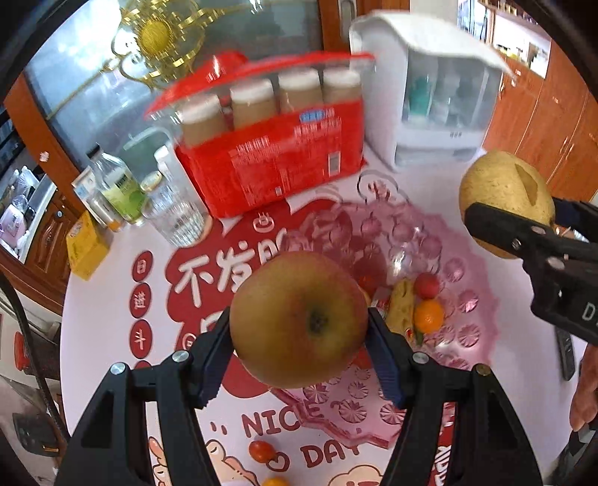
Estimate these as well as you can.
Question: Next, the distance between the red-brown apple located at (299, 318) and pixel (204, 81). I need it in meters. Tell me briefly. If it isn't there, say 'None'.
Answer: Looks like 0.287 meters.

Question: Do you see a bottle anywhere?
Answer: yes

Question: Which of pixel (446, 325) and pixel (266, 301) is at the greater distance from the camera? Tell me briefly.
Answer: I think pixel (446, 325).

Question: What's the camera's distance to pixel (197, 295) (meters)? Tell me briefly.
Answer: The depth is 0.310 meters.

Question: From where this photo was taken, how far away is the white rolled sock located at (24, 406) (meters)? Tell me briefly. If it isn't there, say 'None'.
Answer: None

